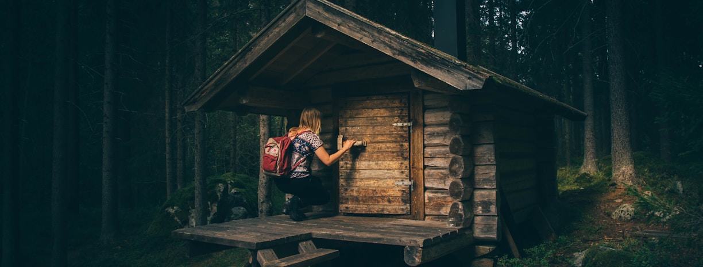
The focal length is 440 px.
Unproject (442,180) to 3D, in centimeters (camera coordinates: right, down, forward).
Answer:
(138, 72, 674)

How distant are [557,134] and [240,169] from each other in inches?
814

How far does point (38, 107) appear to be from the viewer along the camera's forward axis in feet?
59.3

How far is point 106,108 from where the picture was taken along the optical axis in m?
12.9

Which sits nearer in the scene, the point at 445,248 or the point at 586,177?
the point at 445,248

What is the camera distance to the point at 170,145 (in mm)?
15828

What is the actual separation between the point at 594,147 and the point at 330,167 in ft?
41.4

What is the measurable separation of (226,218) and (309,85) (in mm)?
6521

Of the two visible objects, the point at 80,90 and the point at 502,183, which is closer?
the point at 502,183

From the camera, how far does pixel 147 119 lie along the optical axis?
64.8 ft

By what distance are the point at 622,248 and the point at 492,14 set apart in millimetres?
14489

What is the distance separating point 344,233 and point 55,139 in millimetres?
9223

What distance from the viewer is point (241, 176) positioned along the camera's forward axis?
1470 centimetres

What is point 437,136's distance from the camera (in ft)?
22.4

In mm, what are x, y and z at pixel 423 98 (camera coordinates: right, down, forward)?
(1130, -558, 7023)

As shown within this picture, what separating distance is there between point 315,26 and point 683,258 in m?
6.18

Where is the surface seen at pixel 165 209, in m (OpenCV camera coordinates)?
(-5.30, 2.17, 12.65)

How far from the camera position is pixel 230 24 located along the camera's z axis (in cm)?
1830

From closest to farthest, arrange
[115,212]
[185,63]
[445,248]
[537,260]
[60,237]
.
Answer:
1. [445,248]
2. [537,260]
3. [60,237]
4. [115,212]
5. [185,63]

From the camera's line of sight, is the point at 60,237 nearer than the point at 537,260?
No

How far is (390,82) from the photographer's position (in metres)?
7.26

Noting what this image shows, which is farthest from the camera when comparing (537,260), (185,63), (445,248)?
(185,63)

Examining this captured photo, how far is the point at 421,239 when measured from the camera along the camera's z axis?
5.16 m
